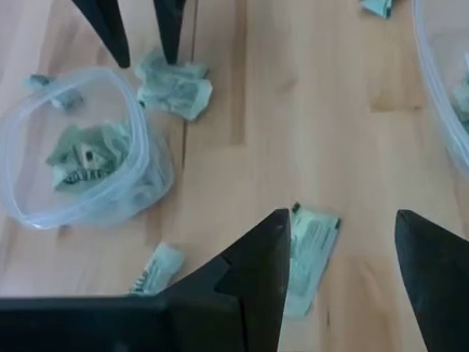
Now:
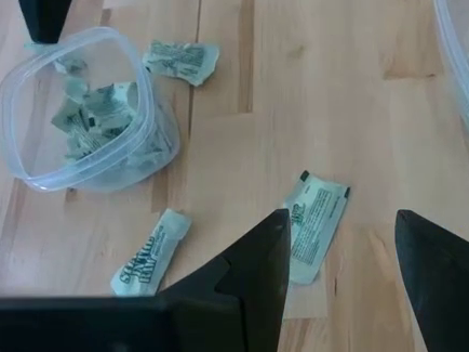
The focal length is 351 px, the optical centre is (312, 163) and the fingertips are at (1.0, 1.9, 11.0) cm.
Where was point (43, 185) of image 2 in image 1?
[37, 223]
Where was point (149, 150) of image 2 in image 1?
[143, 184]
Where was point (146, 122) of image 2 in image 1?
[141, 158]
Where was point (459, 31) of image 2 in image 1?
[441, 68]
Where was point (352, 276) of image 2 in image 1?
[344, 308]
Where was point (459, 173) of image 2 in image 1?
[446, 204]
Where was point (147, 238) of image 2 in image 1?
[140, 273]
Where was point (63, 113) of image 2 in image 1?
[58, 150]
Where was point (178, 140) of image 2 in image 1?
[172, 173]
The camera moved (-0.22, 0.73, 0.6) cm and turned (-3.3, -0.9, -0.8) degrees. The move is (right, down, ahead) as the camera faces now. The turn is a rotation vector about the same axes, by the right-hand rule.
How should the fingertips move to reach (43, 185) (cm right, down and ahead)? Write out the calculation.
In image 1: (37, 223)
Lens distortion: small
With the camera's turn undone = (37, 223) rotated by (3.3, 0.9, 0.8) degrees = (47, 198)
Parallax in y = 198 - 185 = 13 px
Pixels from centre = 198 - 163 = 35 px
Depth = (focal length * move down - pixels from centre * move ahead) / parallax = (351 * 0.73 - 35 * 0.6) / 13 = (256.23 - 21) / 13 = 235.23 / 13 = 18.1 cm
Right of the camera = (x - centre x) * depth / focal length = (43 - 312) * 18.1 / 351 = -13.9 cm
Down from the camera = (y - centre y) * depth / focal length = (185 - 163) * 18.1 / 351 = 1.1 cm
From the fingertips = (right, down, depth) - fingertips = (-13.9, 1.1, 18.1) - (1.0, 1.9, 11.0) = (-14.9, -0.8, 7.1) cm
Between the fingers? no
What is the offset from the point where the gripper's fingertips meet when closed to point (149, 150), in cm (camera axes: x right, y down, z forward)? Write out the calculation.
In image 1: (143, 184)
Lens distortion: small, but the parallax is too slight for a reliable depth
Estimated depth ~ 21.2 cm
Right of the camera = (x - centre x) * depth / focal length = (149 - 312) * 21.2 / 351 = -9.8 cm
Down from the camera = (y - centre y) * depth / focal length = (150 - 163) * 21.2 / 351 = -0.8 cm
From the fingertips = (right, down, depth) - fingertips = (-9.8, -0.8, 21.2) - (1.0, 1.9, 11.0) = (-10.8, -2.7, 10.2) cm
Between the fingers? no
